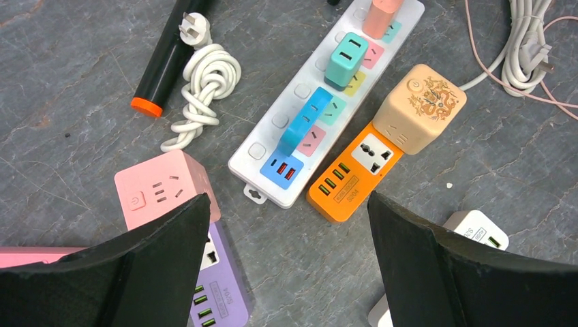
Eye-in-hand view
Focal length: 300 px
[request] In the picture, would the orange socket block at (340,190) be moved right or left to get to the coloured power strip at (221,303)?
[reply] left
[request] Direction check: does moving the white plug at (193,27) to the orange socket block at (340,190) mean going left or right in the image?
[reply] right
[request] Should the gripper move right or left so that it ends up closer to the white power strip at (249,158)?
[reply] left
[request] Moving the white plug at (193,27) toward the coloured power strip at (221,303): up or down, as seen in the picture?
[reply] down
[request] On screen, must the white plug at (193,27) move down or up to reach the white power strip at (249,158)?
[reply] down
